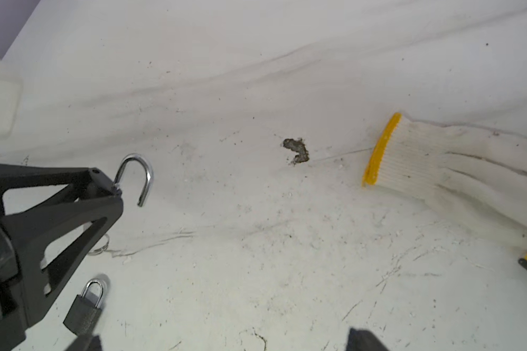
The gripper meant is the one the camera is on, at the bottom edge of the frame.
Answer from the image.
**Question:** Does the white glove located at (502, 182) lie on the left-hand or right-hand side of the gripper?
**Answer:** right

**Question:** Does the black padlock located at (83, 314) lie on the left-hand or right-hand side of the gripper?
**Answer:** left

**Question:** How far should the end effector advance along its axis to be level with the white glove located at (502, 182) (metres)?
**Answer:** 0.166

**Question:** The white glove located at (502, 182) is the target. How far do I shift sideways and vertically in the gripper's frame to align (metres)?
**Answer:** 0.217 right / 0.056 down

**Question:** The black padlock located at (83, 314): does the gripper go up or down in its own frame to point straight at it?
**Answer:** down

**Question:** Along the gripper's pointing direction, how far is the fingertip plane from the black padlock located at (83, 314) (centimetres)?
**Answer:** 18.4

